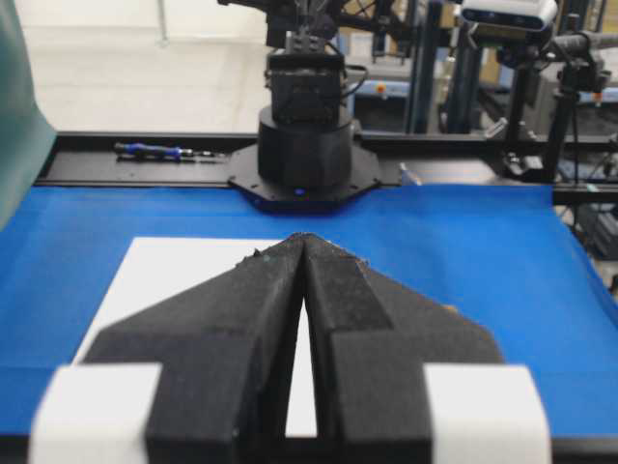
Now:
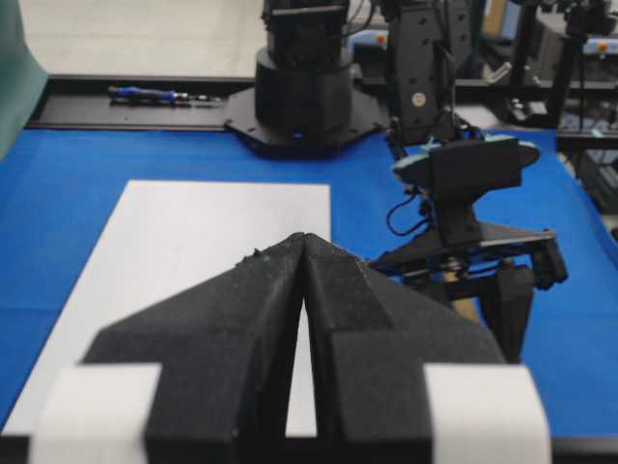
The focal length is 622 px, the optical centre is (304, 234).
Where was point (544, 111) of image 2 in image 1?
[539, 166]
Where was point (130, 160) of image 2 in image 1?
[136, 217]
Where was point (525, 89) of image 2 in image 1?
[521, 143]
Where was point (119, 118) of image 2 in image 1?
[125, 174]
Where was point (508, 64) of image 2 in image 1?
[504, 119]
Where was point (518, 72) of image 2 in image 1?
[514, 127]
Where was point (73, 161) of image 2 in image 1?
[80, 218]
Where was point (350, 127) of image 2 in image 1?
[350, 183]
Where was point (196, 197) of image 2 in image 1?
[200, 254]
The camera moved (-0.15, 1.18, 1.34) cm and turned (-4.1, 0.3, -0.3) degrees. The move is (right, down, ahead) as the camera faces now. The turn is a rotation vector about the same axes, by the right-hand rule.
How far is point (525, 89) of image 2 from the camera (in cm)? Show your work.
Same point in image 1: (521, 143)
Lens distortion: small
Without the rotation = (521, 143) rotated by (4.1, -0.3, 0.3) degrees = (521, 98)
Disparity in y = 98 - 89 = 9 px, too small to triangulate
Estimated depth ~ 91.7 cm
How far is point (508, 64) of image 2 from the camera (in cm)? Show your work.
Same point in image 1: (504, 119)
Lens distortion: small
Without the rotation = (504, 119) rotated by (4.1, -0.3, 0.3) degrees = (504, 74)
Disparity in y = 74 - 64 = 10 px
Pixels from centre = 74 - 234 = -160 px
Depth = (focal length * move down - pixels from centre * move ahead) / disparity = (622 * 1.18 - (-160) * 1.34) / 10 = (733.96 - (-214.4)) / 10 = 948.36 / 10 = 94.8 cm
